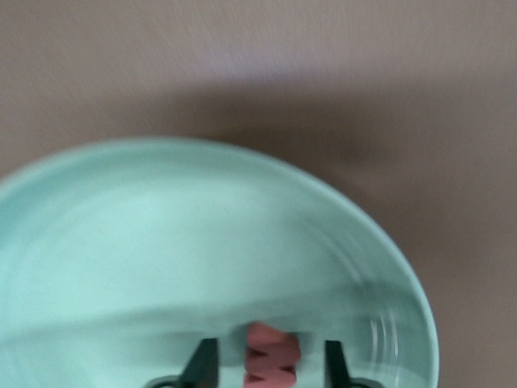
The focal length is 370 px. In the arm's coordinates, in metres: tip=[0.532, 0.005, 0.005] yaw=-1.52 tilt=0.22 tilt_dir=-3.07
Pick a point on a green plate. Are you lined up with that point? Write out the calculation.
Green plate: pixel (138, 249)
Where the gripper would land: (273, 360)
Error right in the picture: about -0.053 m
Error up in the picture: about 0.054 m
Picture right, in the arm's axes = (cos(yaw), sin(yaw)) = (cos(-1.52), sin(-1.52)) = (0.051, -0.999)
Picture up, in the arm's axes = (-sin(yaw), cos(yaw)) = (0.999, 0.051)
Move = error right * picture right + error up * picture up = -0.053 * (0.051, -0.999) + 0.054 * (0.999, 0.051) = (0.051, 0.056) m
Target = tip + move = (0.532, 0.005) + (0.051, 0.056) = (0.583, 0.061) m
Distance to move = sqrt(0.051^2 + 0.056^2) = 0.076 m
Lined up (within 0.02 m)? 0.076 >= 0.02, so no
